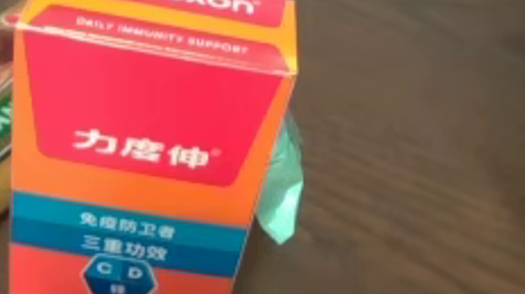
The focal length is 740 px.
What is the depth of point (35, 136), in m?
0.189
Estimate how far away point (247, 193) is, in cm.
20.1
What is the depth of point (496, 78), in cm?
47.7
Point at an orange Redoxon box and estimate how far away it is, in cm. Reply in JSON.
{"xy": [155, 50], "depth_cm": 17.5}
